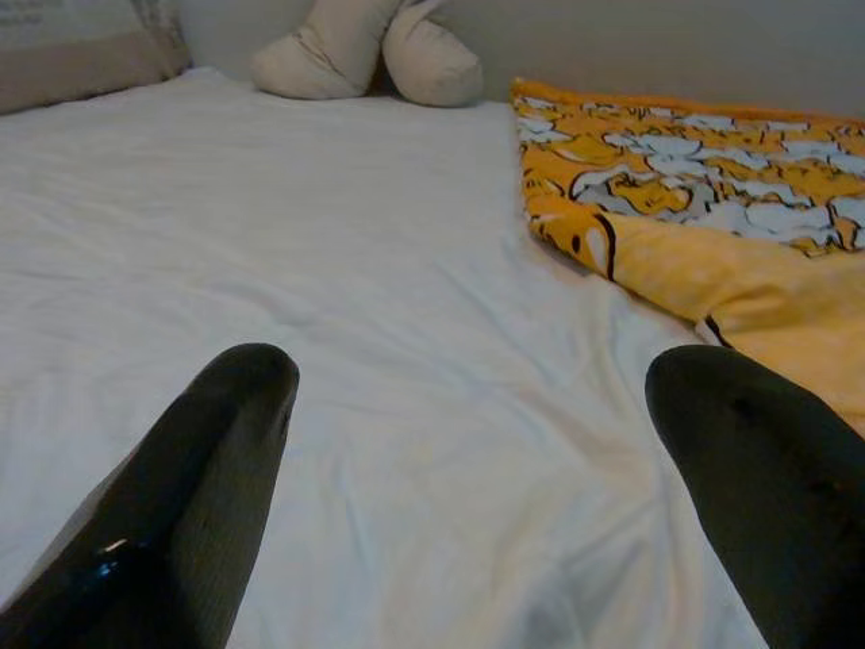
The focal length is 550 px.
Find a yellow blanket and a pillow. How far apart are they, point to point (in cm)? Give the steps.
Yellow blanket: pixel (764, 271), depth ≈ 40.8 cm
Pillow: pixel (434, 68), depth ≈ 107.0 cm
Difference in the image plane ≈ 51.8 cm
Depth difference = 107.0 − 40.8 = 66.2 cm
Total distance = √(difference in the image plane² + depth difference²) = √(51.8² + 66.2²) = 84.1 cm
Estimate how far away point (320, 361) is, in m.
0.371
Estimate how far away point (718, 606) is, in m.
0.243
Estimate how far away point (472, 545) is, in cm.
26.0
